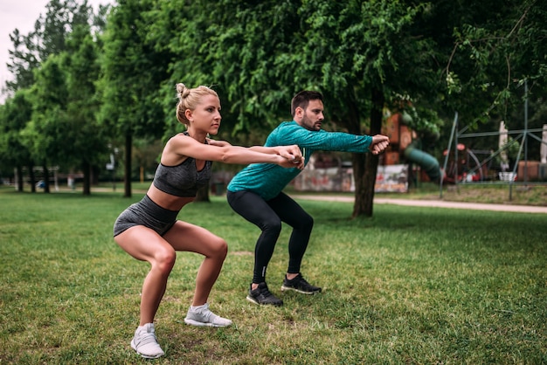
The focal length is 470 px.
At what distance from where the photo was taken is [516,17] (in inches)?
358

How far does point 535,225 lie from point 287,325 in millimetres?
9989

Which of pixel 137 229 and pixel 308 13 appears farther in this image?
pixel 308 13

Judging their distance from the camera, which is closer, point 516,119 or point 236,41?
point 236,41

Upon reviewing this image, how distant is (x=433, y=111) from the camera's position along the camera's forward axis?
14.1 meters

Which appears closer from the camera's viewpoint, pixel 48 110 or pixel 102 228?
pixel 102 228

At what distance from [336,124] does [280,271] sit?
9.42m

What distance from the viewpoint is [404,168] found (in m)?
31.8

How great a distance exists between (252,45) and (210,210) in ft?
26.9

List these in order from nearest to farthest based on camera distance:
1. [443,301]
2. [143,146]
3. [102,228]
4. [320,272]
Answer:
[443,301] < [320,272] < [102,228] < [143,146]

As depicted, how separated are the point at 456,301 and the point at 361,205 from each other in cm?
929

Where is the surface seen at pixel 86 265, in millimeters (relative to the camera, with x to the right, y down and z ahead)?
(-2748, 1229, 6961)

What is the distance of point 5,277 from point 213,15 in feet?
30.6

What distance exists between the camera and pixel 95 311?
4582 millimetres

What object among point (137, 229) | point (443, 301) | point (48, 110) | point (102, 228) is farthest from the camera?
point (48, 110)

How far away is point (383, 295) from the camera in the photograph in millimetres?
5090

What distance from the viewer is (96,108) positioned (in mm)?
26594

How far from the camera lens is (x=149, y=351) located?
3426 mm

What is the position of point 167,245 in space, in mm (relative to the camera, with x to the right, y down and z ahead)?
(-808, 482, 3594)

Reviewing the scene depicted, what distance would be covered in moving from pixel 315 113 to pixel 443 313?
2283 millimetres

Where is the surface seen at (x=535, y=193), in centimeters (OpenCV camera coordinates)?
(1162, 49, 2098)

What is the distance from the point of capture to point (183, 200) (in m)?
3.76

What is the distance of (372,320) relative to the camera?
423 centimetres
